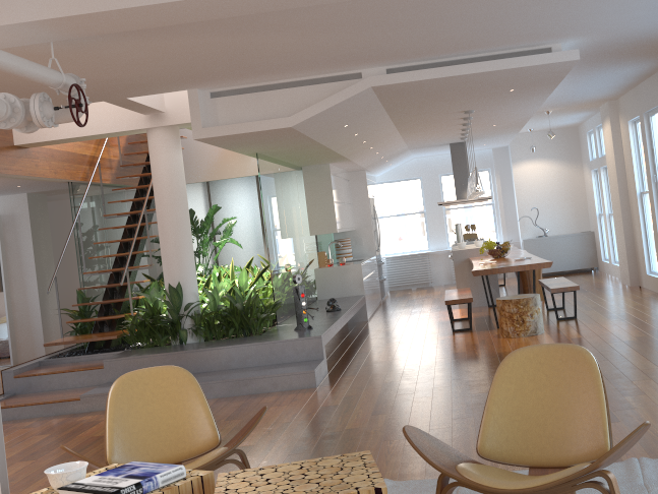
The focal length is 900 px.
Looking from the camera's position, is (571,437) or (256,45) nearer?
(571,437)

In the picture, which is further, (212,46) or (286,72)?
(286,72)

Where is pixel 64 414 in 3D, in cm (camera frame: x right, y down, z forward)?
(-231, 146, 813)

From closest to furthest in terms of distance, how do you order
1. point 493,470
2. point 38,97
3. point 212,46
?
point 493,470 < point 38,97 < point 212,46

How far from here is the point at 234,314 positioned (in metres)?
9.15

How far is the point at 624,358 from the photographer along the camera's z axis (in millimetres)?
7303

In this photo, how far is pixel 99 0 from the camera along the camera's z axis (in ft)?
15.8

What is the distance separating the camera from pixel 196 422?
4.61m

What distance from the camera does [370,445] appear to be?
5.53 metres

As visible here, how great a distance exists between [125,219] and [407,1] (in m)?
7.83

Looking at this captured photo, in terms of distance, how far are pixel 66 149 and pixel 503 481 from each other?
27.9ft

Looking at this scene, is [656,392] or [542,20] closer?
[656,392]

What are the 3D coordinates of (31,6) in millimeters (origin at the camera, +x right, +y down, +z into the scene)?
(-1581, -1280, 4853)

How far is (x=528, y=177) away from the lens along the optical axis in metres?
16.8

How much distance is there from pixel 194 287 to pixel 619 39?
4.78 m

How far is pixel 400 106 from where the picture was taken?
9.30 meters

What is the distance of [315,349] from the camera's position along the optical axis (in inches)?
332

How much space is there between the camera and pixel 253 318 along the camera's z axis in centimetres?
896

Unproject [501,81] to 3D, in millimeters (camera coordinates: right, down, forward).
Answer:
(1623, -1552, 8344)

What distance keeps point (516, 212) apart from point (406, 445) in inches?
488

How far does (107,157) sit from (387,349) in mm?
4743

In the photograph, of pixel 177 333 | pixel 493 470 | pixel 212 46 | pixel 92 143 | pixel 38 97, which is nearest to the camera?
pixel 493 470

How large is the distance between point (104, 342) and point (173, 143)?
2894 millimetres
